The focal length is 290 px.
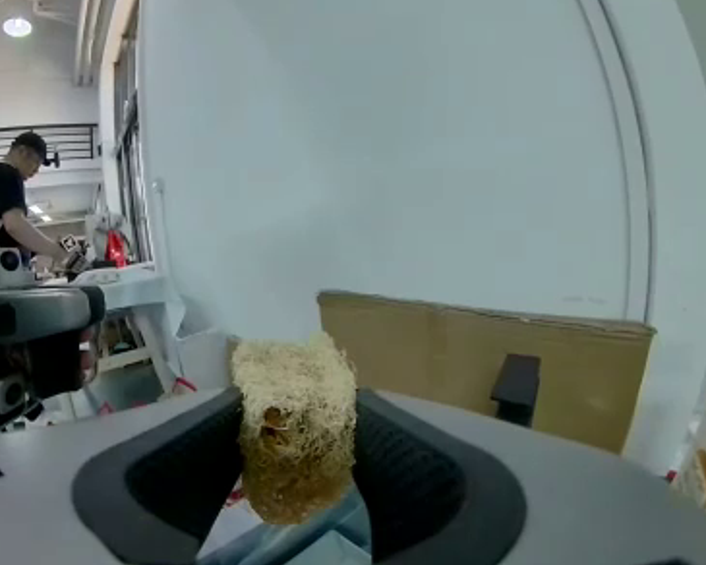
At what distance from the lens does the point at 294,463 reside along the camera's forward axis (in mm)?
101

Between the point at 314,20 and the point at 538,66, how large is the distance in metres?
0.517

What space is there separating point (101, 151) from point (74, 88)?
79.11 inches

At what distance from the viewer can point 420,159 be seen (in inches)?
18.71

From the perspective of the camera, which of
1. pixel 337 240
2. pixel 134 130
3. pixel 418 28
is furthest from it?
pixel 134 130

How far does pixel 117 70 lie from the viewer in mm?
3384

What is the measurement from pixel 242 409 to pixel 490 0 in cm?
59.7

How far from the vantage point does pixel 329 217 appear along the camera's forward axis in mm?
634

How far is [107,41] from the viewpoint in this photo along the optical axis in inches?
110.39

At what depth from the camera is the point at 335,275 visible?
0.656 meters

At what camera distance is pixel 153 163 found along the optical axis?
1.461 metres

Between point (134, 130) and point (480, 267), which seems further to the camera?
point (134, 130)

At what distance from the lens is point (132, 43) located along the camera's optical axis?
8.974 ft

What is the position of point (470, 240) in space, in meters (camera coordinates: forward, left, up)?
(0.454, -0.188, 0.063)

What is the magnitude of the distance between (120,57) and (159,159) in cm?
464.3

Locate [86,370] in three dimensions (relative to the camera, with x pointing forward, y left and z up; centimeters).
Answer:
(16.5, 19.9, -7.5)

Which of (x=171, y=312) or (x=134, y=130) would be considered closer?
(x=171, y=312)

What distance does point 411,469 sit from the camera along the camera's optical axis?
3.17 inches

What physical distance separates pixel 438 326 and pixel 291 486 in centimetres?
42.3

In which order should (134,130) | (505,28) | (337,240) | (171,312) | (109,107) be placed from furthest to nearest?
(109,107), (134,130), (171,312), (337,240), (505,28)

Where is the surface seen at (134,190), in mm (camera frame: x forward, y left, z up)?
(3165, 2963, 1218)

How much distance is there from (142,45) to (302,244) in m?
2.323

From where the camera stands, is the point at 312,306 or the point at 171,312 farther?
the point at 171,312
